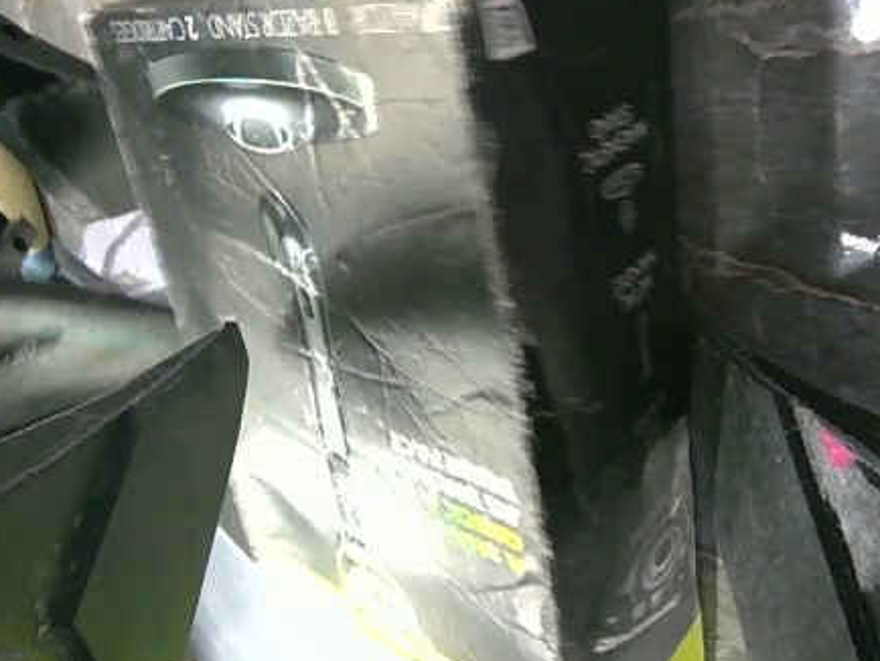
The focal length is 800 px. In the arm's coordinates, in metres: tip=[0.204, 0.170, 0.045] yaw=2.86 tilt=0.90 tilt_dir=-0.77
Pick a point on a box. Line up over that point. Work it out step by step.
Box: pixel (398, 159)
Spot straight below the gripper: (462, 347)
Error right in the image ~ 0.009 m, after correcting for the viewing angle (in raw pixels, the point is left of the landing spot)
Error up in the image ~ 0.046 m
Image right, in the arm's axes = (cos(yaw), sin(yaw)) = (cos(2.86), sin(2.86)) = (-0.961, 0.278)
Image up, in the arm's axes = (-sin(yaw), cos(yaw)) = (-0.278, -0.961)
Move = error right * image right + error up * image up = 0.009 * (-0.961, 0.278) + 0.046 * (-0.278, -0.961) = (-0.021, -0.042) m
New position = tip + move = (0.204, 0.170) + (-0.021, -0.042) = (0.183, 0.128) m
Distance to move = sqrt((-0.021)**2 + (-0.042)**2) = 0.047 m
Already lined up (within 0.02 m)? 0.047 >= 0.02, so no
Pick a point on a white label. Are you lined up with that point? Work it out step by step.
White label: pixel (505, 23)
Spot straight below the gripper: (462, 347)
Error right in the image ~ 0.021 m
Error up in the image ~ 0.065 m
Image right, in the arm's axes = (cos(yaw), sin(yaw)) = (cos(2.86), sin(2.86)) = (-0.961, 0.278)
Image up, in the arm's axes = (-sin(yaw), cos(yaw)) = (-0.278, -0.961)
Move = error right * image right + error up * image up = 0.021 * (-0.961, 0.278) + 0.065 * (-0.278, -0.961) = (-0.038, -0.057) m
New position = tip + move = (0.204, 0.170) + (-0.038, -0.057) = (0.166, 0.113) m
Distance to move = sqrt((-0.038)**2 + (-0.057)**2) = 0.069 m
Lined up (within 0.02 m)? 0.069 >= 0.02, so no
